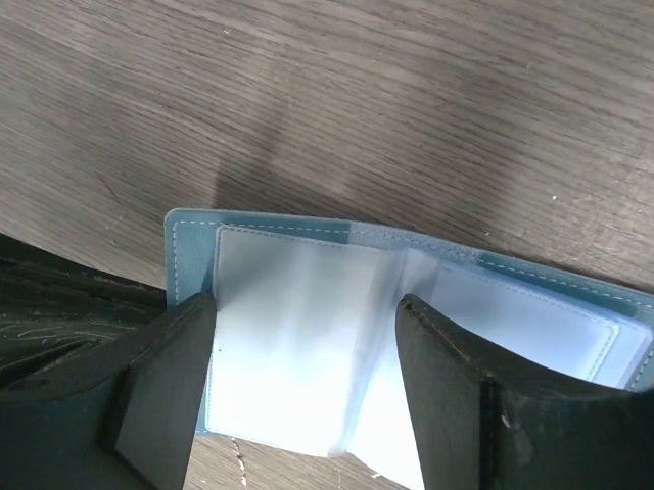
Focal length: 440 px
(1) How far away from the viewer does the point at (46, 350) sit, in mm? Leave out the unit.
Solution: 123
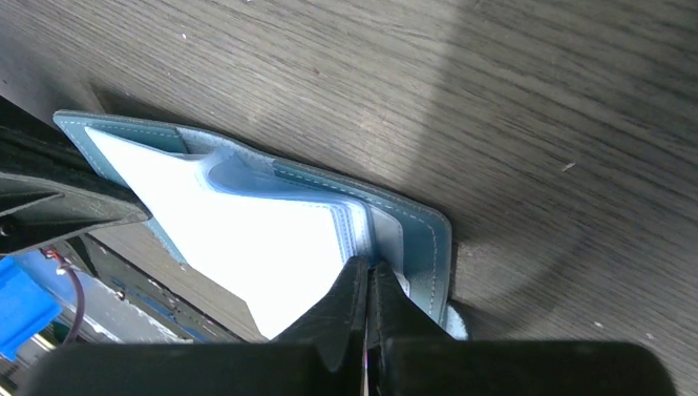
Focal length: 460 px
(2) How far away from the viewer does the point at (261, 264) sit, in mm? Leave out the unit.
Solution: 177
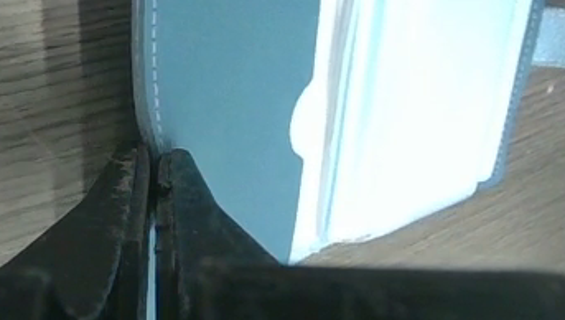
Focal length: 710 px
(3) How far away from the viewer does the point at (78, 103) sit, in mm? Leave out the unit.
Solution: 150
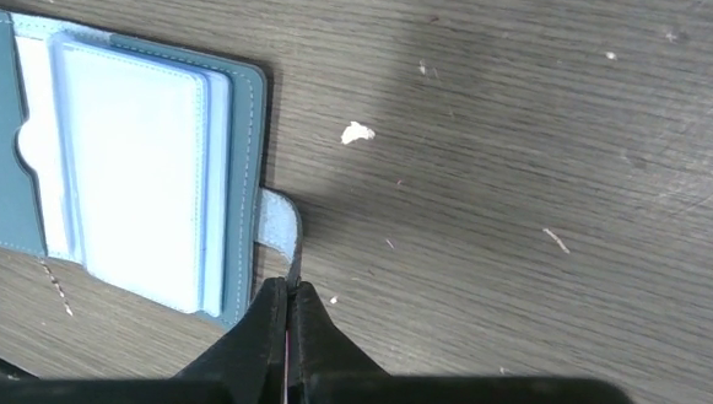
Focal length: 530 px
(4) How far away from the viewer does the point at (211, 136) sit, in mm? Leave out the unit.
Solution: 166
